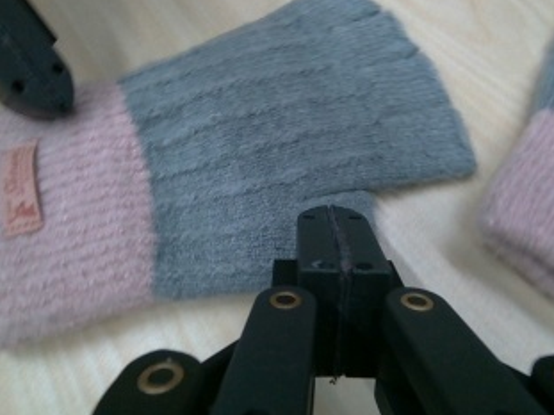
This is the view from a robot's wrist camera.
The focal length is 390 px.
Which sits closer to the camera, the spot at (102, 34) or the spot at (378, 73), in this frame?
spot at (378, 73)

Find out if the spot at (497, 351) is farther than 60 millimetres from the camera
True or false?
True.

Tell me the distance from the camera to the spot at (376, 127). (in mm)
126

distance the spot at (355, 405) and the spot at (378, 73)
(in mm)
105

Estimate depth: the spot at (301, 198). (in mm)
109

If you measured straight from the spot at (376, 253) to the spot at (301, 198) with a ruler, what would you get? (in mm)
37

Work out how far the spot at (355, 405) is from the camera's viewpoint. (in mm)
94

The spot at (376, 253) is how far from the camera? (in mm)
77

